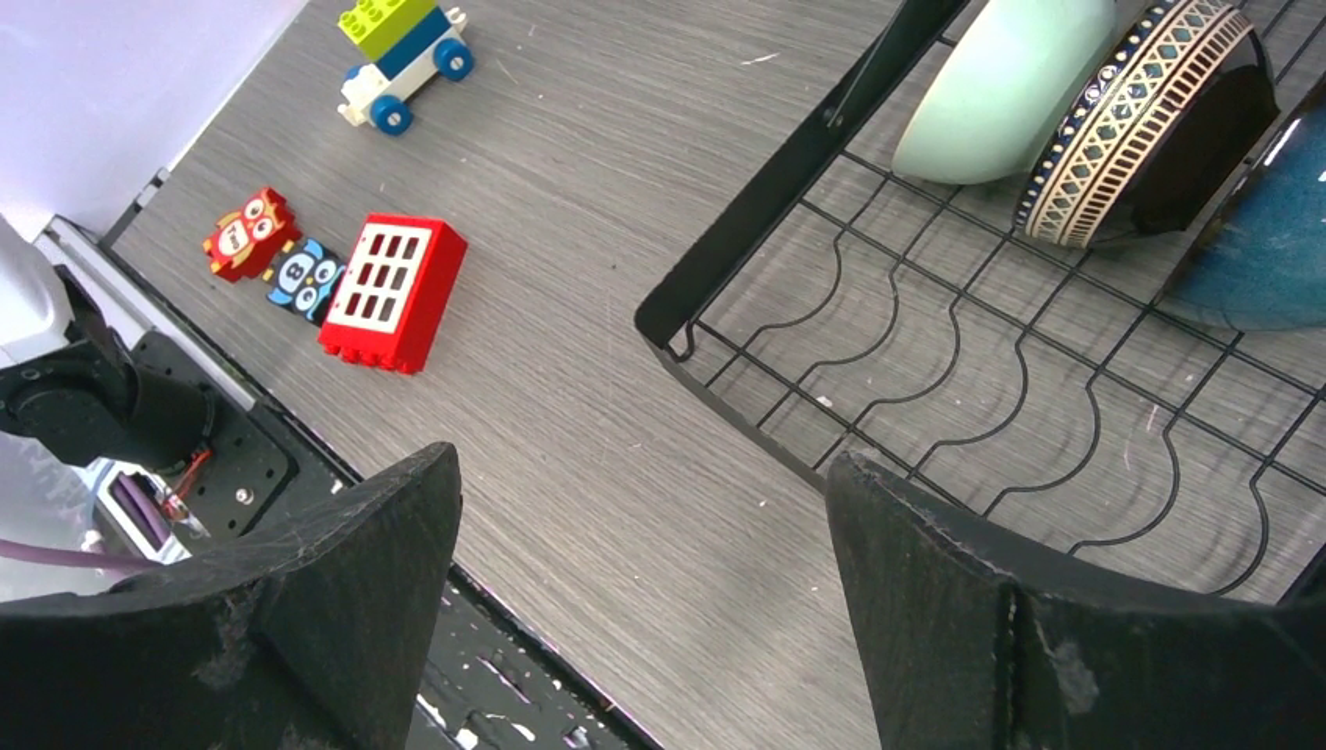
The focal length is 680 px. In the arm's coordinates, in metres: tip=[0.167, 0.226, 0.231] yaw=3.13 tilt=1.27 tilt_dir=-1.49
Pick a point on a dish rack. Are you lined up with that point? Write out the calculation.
Dish rack: pixel (899, 335)
Where the gripper would land, going straight down: (773, 570)
Error right in the image ≈ 0.076 m
Error up in the image ≈ 0.117 m
Image right, in the arm's axes = (cos(yaw), sin(yaw)) = (cos(3.13), sin(3.13)) = (-1.000, 0.012)
Image up, in the arm's axes = (-sin(yaw), cos(yaw)) = (-0.012, -1.000)
Move = error right × image right + error up × image up = 0.076 × (-1.000, 0.012) + 0.117 × (-0.012, -1.000) = (-0.077, -0.116) m
New position = tip + move = (0.167, 0.226) + (-0.077, -0.116) = (0.090, 0.110) m
Distance to move = √((-0.077)² + (-0.116)²) = 0.139 m
Lined up (within 0.02 m)? 0.139 ≥ 0.02, so no
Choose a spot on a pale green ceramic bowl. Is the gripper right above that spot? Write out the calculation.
Pale green ceramic bowl: pixel (1024, 58)
Where the gripper would land, going straight down: (773, 570)
Error right in the image ≈ 0.131 m
Error up in the image ≈ 0.185 m
Image right, in the arm's axes = (cos(yaw), sin(yaw)) = (cos(3.13), sin(3.13)) = (-1.000, 0.012)
Image up, in the arm's axes = (-sin(yaw), cos(yaw)) = (-0.012, -1.000)
Move = error right × image right + error up × image up = 0.131 × (-1.000, 0.012) + 0.185 × (-0.012, -1.000) = (-0.133, -0.183) m
New position = tip + move = (0.167, 0.226) + (-0.133, -0.183) = (0.034, 0.043) m
Distance to move = √((-0.133)² + (-0.183)²) = 0.226 m
Lined up (within 0.02 m)? 0.226 ≥ 0.02, so no
